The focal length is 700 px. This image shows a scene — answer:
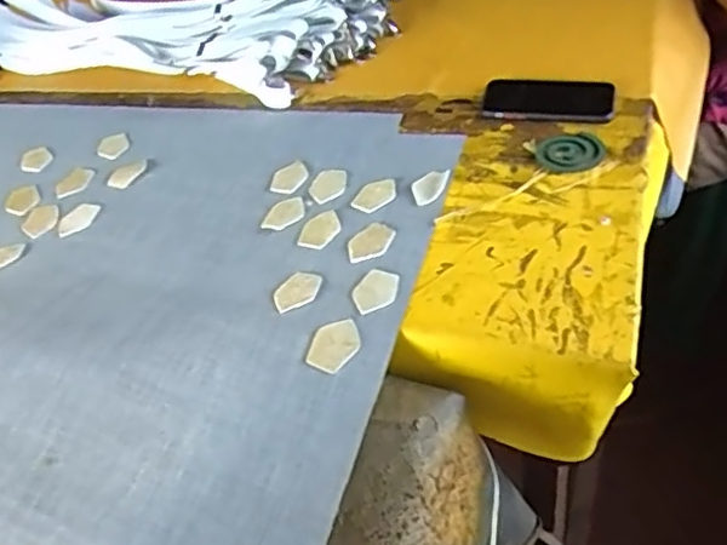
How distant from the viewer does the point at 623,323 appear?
587 mm

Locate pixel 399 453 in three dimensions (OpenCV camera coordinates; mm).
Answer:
(27, 138, 536)

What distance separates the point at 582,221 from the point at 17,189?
2.246ft

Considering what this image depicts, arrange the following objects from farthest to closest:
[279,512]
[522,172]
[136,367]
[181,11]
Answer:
[181,11]
[522,172]
[136,367]
[279,512]

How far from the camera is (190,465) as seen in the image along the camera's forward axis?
1.793ft

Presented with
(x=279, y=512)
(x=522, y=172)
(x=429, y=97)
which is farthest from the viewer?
(x=429, y=97)

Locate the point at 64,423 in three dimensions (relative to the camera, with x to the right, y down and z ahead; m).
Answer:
(-0.244, 0.123, 0.573)

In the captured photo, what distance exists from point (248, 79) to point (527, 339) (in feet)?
1.873

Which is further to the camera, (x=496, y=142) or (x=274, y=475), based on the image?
(x=496, y=142)

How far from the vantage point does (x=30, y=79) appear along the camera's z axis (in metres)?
1.172

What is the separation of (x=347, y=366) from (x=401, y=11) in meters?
0.745

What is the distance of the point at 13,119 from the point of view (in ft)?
3.543

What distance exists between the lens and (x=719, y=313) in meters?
1.388

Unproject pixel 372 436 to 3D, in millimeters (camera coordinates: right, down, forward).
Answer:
(7, 128, 548)

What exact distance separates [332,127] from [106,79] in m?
0.446

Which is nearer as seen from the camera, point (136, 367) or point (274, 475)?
point (274, 475)

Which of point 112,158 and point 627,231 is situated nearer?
point 627,231

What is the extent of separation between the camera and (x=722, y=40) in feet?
4.077

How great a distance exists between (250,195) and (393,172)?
0.534 feet

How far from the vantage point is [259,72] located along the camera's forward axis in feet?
3.107

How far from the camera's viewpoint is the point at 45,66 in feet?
3.866

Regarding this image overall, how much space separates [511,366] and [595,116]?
1.228 feet

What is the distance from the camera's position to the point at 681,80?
3.115ft
